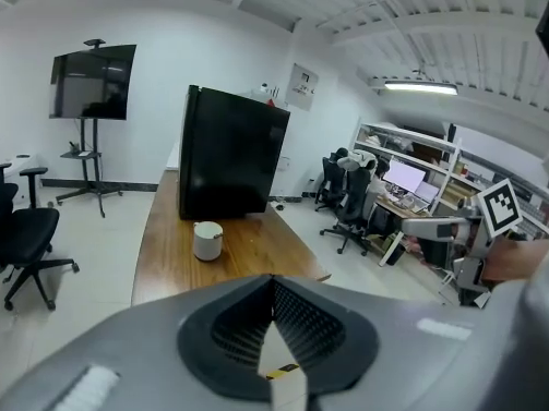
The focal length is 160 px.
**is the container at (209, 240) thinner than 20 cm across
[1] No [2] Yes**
2

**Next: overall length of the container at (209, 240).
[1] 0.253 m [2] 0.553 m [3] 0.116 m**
3

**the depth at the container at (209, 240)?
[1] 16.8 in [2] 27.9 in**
1

